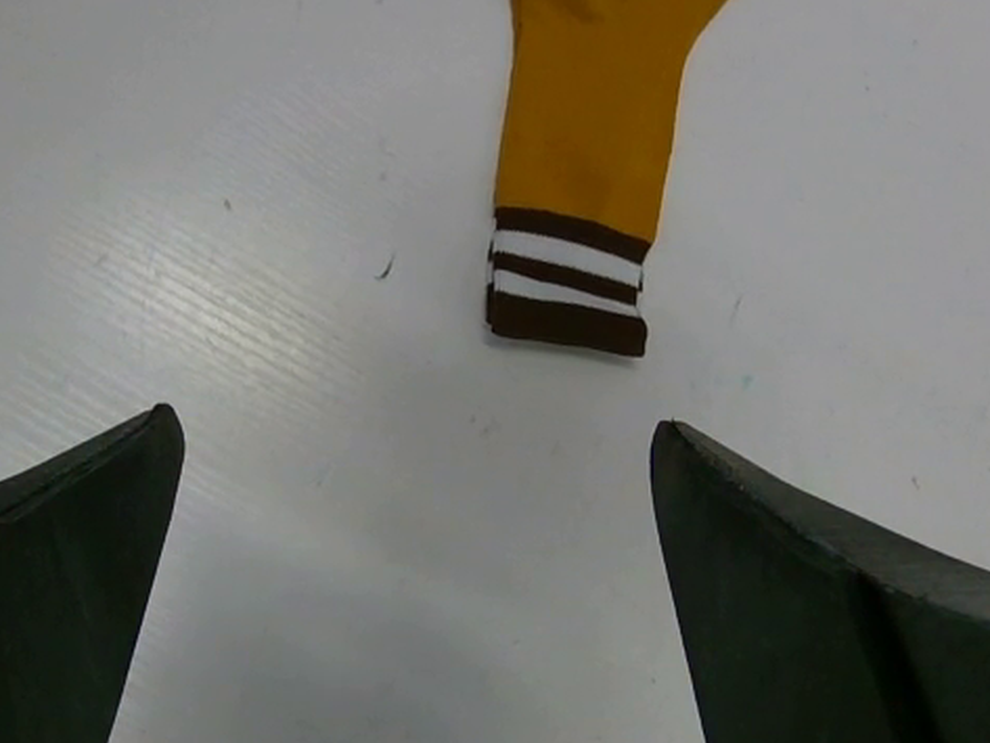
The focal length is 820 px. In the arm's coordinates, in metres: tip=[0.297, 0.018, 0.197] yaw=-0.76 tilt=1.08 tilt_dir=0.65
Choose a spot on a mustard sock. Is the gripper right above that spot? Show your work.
Mustard sock: at (618, 61)
Going straight down, the gripper lands at: (305, 458)
Gap right in the picture ≈ 0.133 m
Gap up in the picture ≈ 0.181 m
Picture right, in the arm's axes = (cos(yaw), sin(yaw)) = (cos(-0.76), sin(-0.76)) = (0.725, -0.689)
Picture up, in the arm's axes = (-sin(yaw), cos(yaw)) = (0.689, 0.725)
Move = gap right × picture right + gap up × picture up = 0.133 × (0.725, -0.689) + 0.181 × (0.689, 0.725) = (0.221, 0.040) m
Goal = tip + move = (0.297, 0.018) + (0.221, 0.040) = (0.518, 0.058) m
Distance to move = √(0.221² + 0.040²) = 0.225 m
Lined up (within 0.02 m)? 0.225 ≥ 0.02, so no
